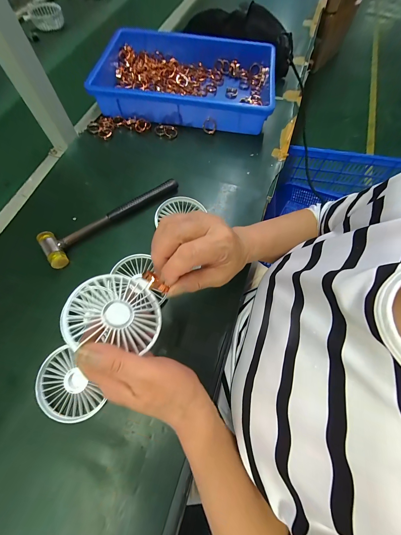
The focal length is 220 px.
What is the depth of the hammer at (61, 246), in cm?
37.5
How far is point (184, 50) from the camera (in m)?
0.47
